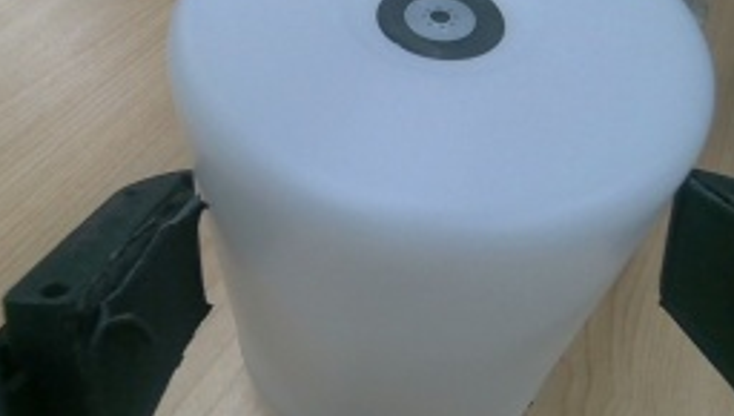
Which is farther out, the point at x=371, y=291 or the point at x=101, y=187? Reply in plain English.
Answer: It would be the point at x=101, y=187.
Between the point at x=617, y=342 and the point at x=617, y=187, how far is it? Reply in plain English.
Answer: 14.2 centimetres
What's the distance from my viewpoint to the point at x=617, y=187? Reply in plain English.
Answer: About 6.9 centimetres from the camera.
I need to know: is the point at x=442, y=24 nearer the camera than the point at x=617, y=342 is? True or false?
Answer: True.
